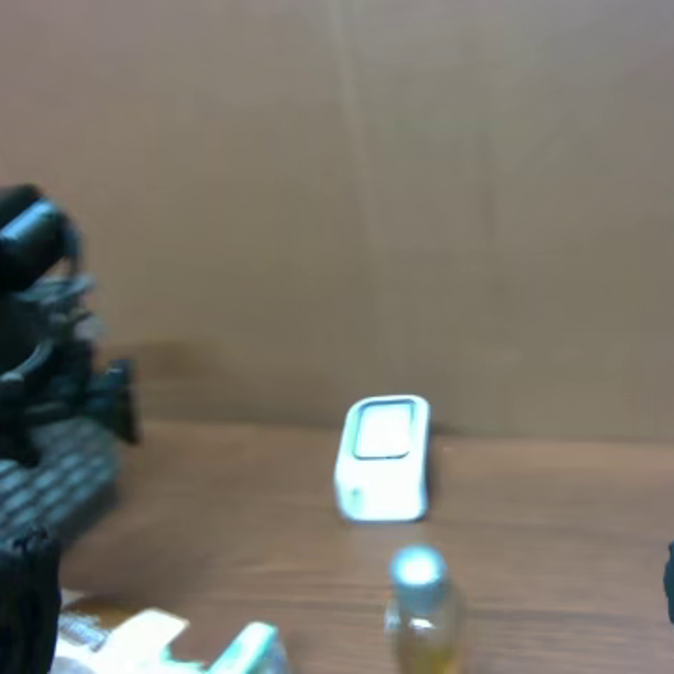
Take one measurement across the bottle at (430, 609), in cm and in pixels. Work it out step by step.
Real size ≈ 4.5 cm
Edge pixels: (388, 609), (463, 609)
Size in pixels = 463 - 388 = 75 px
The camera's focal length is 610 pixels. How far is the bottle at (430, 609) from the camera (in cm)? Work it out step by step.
Depth = focal length × real size / size in pixels = 610 × 4.5 / 75 = 36.6 cm
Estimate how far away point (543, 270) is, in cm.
65.9
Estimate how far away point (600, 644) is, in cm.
45.9
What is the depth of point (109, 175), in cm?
84.6
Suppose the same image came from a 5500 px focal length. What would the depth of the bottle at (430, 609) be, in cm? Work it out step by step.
Depth = focal length × real size / size in pixels = 5500 × 4.5 / 75 = 330.0 cm
